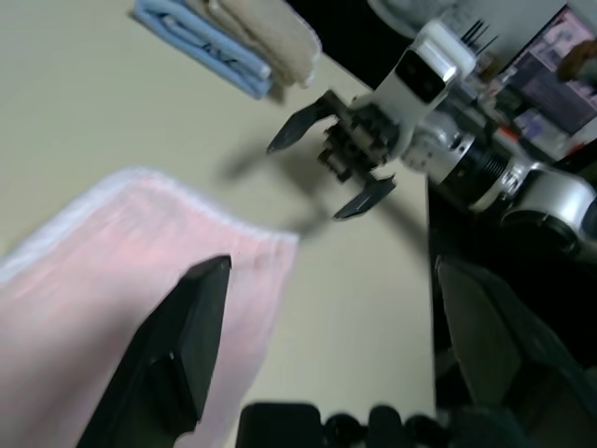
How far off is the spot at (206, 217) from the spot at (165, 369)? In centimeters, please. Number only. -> 21.6
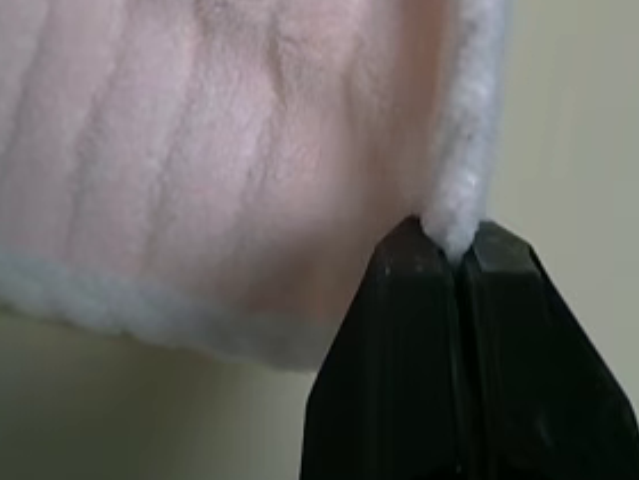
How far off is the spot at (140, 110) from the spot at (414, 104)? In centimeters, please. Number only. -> 4.6
